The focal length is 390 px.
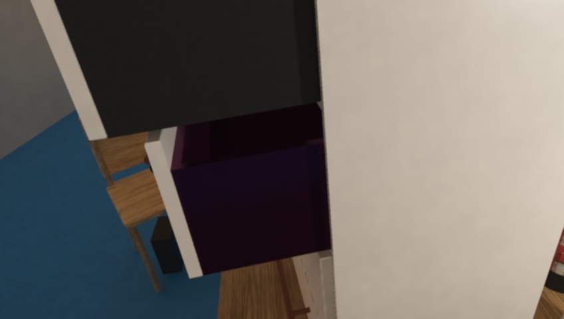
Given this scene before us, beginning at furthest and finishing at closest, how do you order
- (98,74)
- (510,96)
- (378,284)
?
(378,284) > (510,96) > (98,74)

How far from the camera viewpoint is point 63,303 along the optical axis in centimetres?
198.1

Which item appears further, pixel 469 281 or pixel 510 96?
pixel 469 281

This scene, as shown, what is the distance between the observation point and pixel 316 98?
0.291 meters

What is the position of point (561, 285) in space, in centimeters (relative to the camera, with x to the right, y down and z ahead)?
(46.0, 20.8, 64.4)

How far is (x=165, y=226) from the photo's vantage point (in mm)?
2022

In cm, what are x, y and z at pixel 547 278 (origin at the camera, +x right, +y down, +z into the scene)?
(44.6, 19.9, 65.6)

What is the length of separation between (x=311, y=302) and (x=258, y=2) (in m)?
0.417

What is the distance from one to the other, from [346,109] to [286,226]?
0.122 m

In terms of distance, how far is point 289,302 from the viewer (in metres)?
0.597

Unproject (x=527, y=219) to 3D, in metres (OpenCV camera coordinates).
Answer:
(0.238, 0.058, 0.379)

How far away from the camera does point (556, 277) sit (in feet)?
2.108

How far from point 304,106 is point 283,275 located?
0.928ft

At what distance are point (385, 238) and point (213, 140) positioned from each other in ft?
1.043

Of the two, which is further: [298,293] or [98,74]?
[298,293]

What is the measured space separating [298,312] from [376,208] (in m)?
0.311

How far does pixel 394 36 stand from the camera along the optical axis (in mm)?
266

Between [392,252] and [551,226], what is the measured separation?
167 mm

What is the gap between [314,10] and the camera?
0.260m

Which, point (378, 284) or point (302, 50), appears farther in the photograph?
point (378, 284)

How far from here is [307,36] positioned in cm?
26.8

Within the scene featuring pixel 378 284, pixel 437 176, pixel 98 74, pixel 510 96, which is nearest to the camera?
pixel 98 74

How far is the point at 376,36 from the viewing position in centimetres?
26.4
